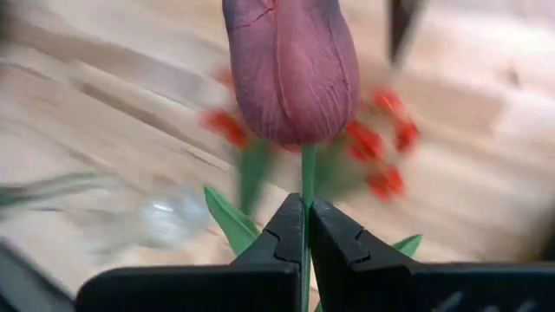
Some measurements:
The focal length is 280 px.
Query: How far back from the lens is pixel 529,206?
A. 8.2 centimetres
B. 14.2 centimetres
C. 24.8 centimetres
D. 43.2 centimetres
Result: C
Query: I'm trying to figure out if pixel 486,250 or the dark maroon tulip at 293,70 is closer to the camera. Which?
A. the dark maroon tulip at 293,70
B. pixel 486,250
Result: A
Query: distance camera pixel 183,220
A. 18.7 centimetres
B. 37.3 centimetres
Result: B
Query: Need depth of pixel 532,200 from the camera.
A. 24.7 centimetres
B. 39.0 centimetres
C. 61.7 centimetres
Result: A
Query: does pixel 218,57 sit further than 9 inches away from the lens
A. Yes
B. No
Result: A
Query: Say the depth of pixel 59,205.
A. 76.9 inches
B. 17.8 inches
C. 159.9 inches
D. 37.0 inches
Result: B
